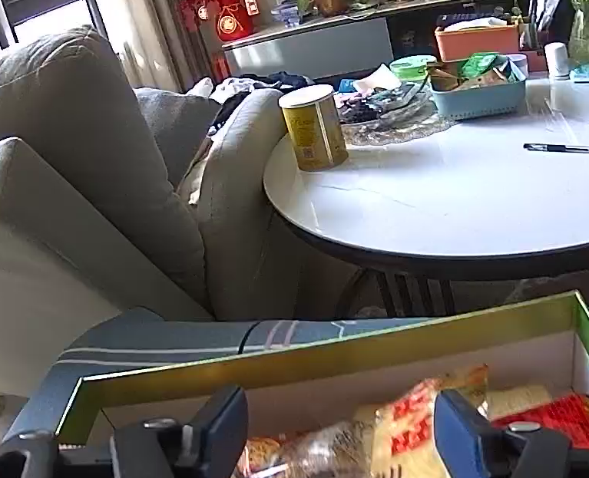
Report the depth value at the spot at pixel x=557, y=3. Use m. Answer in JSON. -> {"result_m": 0.991}
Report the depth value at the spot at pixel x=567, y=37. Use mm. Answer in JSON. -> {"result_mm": 1004}
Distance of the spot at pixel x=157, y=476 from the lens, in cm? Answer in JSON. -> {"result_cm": 7.8}
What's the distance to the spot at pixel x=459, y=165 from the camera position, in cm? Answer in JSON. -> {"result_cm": 77.2}
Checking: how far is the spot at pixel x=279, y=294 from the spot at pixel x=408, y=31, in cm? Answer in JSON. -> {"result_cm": 160.8}
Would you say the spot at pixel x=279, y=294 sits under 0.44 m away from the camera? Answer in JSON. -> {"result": false}
